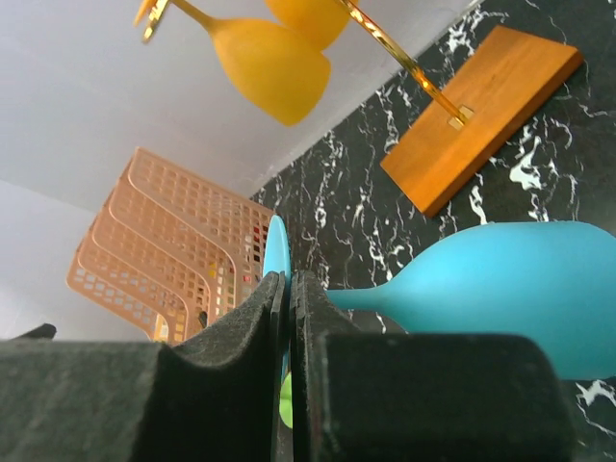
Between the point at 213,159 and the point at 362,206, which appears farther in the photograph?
the point at 213,159

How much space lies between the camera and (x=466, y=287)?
0.544 feet

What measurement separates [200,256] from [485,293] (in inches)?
22.34

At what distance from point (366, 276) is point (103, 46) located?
564mm

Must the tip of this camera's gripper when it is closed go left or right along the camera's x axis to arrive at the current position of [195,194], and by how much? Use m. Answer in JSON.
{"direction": "left", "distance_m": 0.178}

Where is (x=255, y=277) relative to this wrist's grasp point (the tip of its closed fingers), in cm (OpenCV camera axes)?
(-7.8, 5.3, 46.4)

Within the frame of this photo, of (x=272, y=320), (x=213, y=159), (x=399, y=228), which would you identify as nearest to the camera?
(x=272, y=320)

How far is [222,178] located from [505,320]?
780 millimetres

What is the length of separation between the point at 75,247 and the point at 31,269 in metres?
0.105

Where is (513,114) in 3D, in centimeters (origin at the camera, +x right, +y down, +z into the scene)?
(21.0, -12.3, 38.4)

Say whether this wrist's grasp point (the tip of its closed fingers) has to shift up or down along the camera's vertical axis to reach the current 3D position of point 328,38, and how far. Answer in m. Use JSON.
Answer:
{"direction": "up", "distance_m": 0.222}

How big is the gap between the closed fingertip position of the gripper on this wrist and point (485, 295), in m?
0.086

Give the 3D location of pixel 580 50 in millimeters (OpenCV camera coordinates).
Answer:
(271, -183, 373)

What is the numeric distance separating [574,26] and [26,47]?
783mm

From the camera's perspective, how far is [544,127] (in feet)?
1.227

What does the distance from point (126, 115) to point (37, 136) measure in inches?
8.44

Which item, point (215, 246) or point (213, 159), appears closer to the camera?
point (215, 246)

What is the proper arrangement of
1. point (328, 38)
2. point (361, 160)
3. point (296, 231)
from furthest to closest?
1. point (296, 231)
2. point (361, 160)
3. point (328, 38)

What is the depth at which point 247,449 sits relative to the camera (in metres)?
0.075

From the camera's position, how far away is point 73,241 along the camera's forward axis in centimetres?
92.1

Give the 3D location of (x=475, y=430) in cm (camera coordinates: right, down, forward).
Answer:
(1.3, 1.5, 2.9)

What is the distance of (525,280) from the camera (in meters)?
0.163

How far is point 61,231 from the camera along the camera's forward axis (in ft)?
2.991

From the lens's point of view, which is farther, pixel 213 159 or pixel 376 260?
pixel 213 159

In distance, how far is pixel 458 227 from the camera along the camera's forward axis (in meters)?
0.411

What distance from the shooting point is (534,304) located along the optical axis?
160 millimetres

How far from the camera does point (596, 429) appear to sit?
0.858 ft
